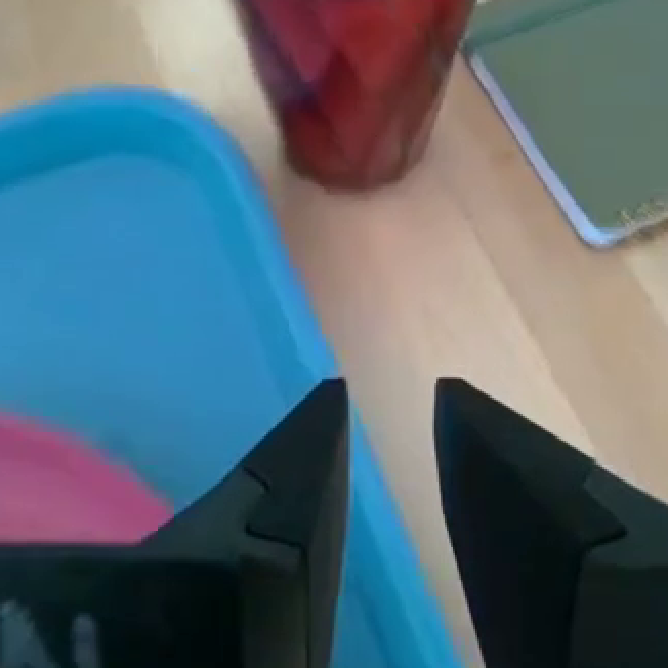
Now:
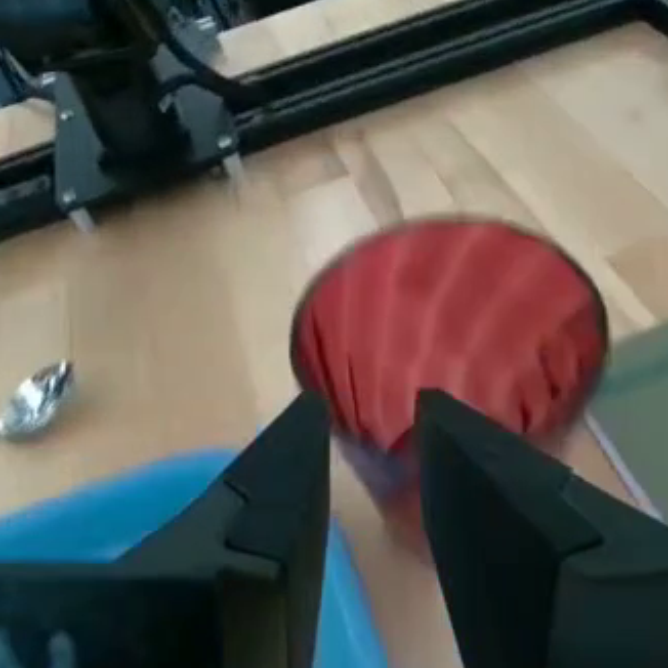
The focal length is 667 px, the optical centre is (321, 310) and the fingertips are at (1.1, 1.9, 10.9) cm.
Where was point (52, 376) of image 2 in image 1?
out of view
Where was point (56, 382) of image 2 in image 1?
out of view
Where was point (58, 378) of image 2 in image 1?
out of view
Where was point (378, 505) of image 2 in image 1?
[279, 121]
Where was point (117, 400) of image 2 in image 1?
out of view
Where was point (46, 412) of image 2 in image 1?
out of view
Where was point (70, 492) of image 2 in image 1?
out of view
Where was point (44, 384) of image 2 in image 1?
out of view
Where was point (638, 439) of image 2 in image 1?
[527, 87]
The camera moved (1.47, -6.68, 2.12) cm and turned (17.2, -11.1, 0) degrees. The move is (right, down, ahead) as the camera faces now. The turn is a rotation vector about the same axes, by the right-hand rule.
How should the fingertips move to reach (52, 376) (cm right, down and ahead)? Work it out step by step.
In image 1: out of view, so can't triangulate
Estimated depth ≈ 33.4 cm
Right of the camera = (x - centre x) · depth / focal length = (52 - 321) · 33.4 / 667 = -13.5 cm
Down from the camera = (y - centre y) · depth / focal length = (376 - 310) · 33.4 / 667 = 3.3 cm
Offset = (right, down, depth) - fingertips = (-13.5, 3.3, 33.4) - (1.1, 1.9, 10.9) = (-14.6, 1.4, 22.5) cm
Would closing now pinch that exact spot? no
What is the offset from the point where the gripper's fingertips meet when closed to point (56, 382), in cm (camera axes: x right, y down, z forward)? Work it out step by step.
In image 1: out of view, so can't triangulate
Estimated depth ≈ 33.2 cm
Right of the camera = (x - centre x) · depth / focal length = (56 - 321) · 33.2 / 667 = -13.2 cm
Down from the camera = (y - centre y) · depth / focal length = (382 - 310) · 33.2 / 667 = 3.6 cm
Offset = (right, down, depth) - fingertips = (-13.2, 3.6, 33.2) - (1.1, 1.9, 10.9) = (-14.3, 1.7, 22.3) cm
Would closing now pinch that exact spot? no
